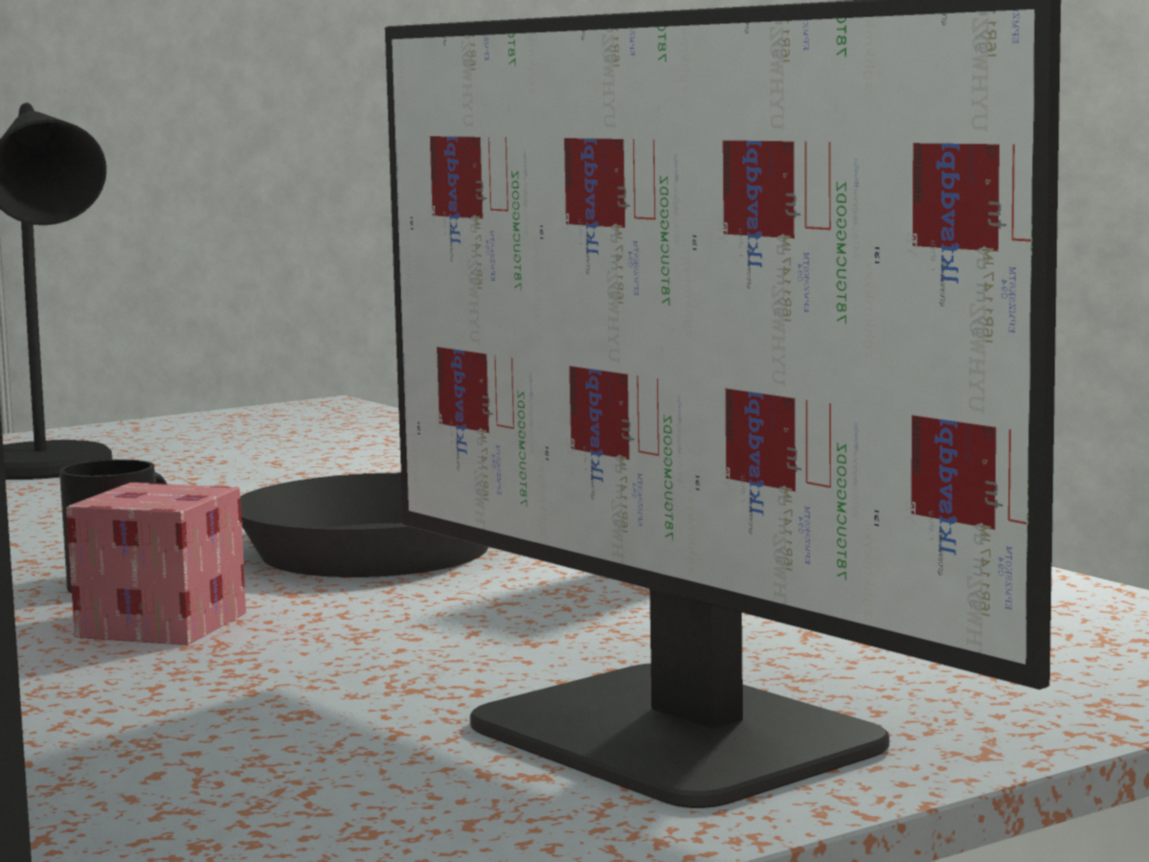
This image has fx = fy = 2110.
Please tell me the depth of the monitor near [736, 349] as seen from the camera.
1.18 m
Is the distance from the camera to the spot at [259, 553] greater than the distance to the box near [156, 562]?
Yes
Work out how far the pan near [345, 545] is from the camera's viewpoint.
1.67 m
